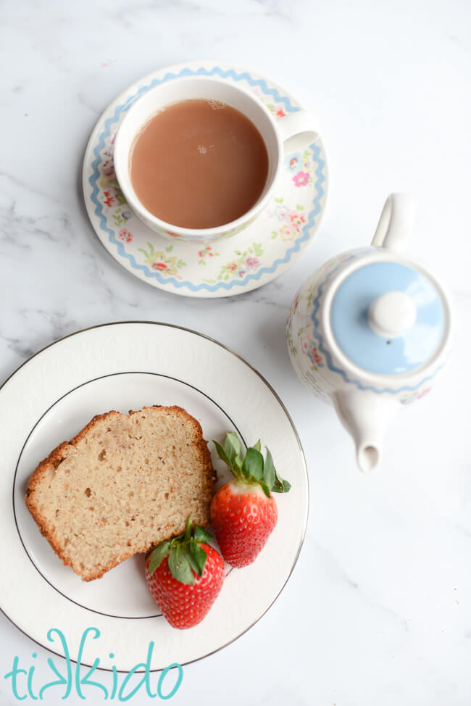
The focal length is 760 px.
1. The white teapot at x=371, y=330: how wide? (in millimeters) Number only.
87
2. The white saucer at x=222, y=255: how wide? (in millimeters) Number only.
156
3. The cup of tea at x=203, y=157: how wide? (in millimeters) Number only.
102
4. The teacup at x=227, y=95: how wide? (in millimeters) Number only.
98
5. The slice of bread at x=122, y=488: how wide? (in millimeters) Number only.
122
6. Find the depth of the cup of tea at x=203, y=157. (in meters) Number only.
0.465
